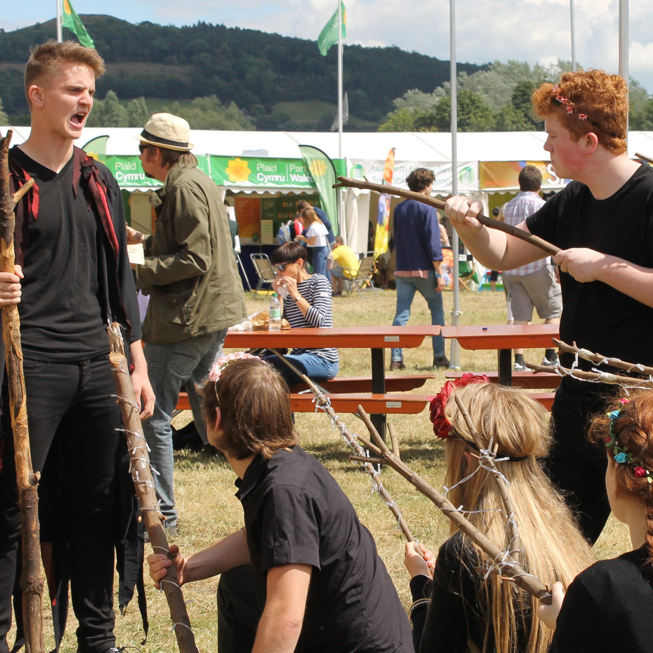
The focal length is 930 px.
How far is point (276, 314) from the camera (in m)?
6.74
